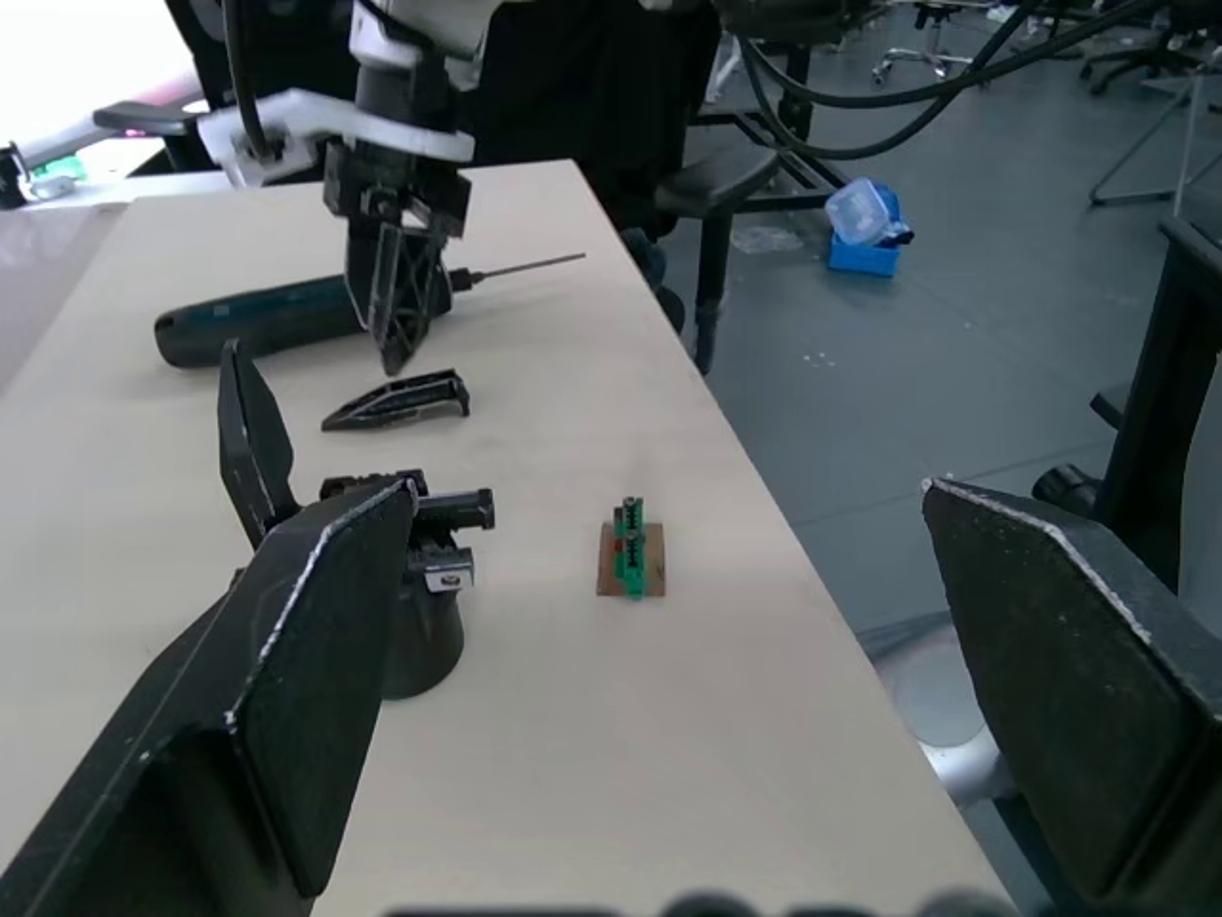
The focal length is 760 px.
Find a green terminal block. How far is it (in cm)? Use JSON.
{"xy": [631, 514], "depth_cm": 32.3}
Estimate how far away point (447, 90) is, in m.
0.35
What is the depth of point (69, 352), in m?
0.45
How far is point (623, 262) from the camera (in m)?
0.53
